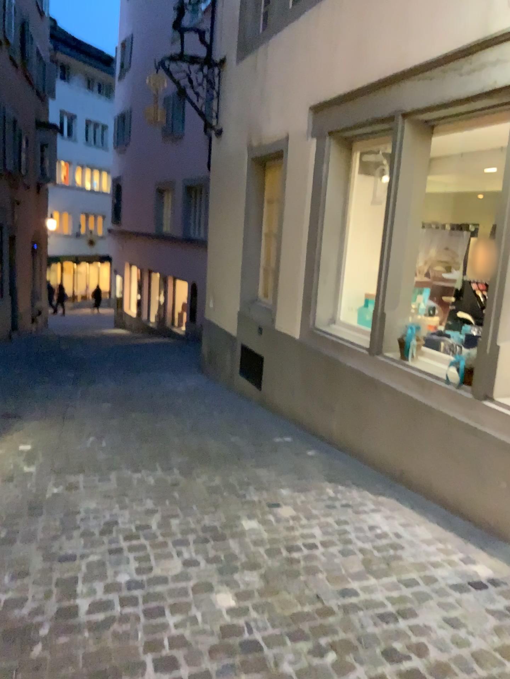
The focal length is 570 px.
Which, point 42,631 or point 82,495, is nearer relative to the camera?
point 42,631

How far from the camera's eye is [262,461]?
166 inches

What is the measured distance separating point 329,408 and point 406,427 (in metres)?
1.04

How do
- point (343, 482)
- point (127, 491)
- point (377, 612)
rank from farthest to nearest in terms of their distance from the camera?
1. point (343, 482)
2. point (127, 491)
3. point (377, 612)

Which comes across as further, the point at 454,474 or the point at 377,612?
the point at 454,474

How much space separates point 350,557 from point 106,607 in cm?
115

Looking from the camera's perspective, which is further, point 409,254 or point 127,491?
point 409,254

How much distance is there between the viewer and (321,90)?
4988mm

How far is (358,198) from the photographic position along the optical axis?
14.9 ft

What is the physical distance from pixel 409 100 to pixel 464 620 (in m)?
3.09

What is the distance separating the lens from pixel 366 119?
4289 mm

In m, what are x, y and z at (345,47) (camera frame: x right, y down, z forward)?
(0.75, -2.33, 4.65)

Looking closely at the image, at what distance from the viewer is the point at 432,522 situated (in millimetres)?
3158

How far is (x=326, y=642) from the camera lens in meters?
2.06

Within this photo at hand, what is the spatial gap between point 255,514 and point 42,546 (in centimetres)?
113

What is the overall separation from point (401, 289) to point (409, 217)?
50 centimetres

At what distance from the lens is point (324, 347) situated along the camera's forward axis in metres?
4.86

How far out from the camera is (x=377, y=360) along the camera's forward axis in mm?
4164

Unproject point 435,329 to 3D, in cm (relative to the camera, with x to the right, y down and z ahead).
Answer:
(129, -2, 402)

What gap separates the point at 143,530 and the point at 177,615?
82 centimetres

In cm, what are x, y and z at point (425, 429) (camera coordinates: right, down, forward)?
(107, 61, 356)

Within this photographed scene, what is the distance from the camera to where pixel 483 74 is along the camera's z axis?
3133 millimetres

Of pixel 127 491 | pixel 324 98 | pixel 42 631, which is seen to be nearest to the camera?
pixel 42 631
